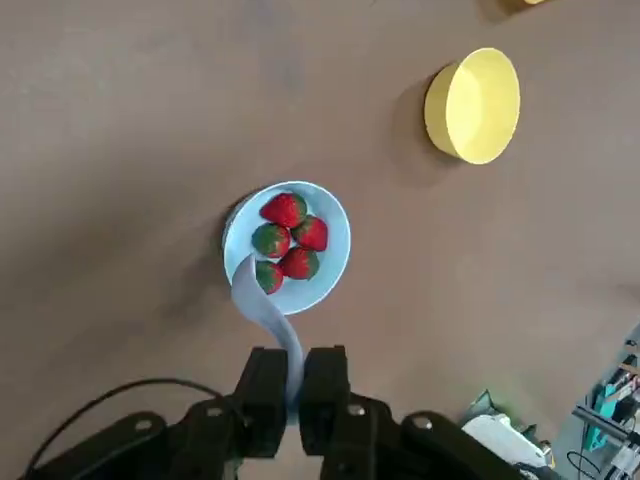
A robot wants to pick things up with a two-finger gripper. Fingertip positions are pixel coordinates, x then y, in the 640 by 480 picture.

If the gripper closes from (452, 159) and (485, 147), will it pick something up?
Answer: No

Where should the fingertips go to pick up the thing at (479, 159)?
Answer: [[466, 129], [472, 176]]

